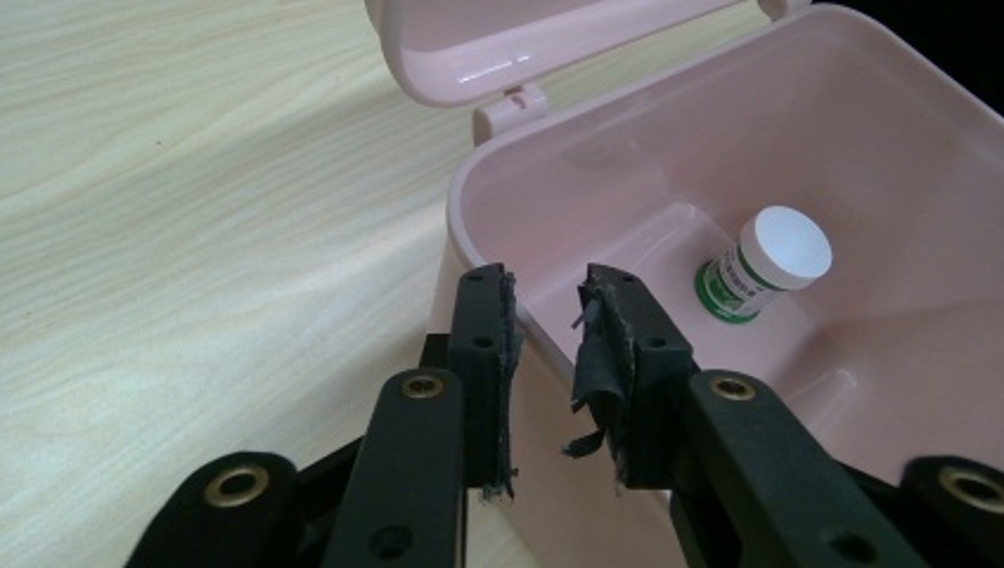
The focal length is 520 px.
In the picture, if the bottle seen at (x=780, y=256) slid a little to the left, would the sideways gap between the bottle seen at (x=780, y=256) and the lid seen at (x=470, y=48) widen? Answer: no
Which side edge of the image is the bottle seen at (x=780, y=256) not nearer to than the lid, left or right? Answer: left
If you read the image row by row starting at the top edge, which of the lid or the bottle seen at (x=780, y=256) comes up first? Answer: the lid
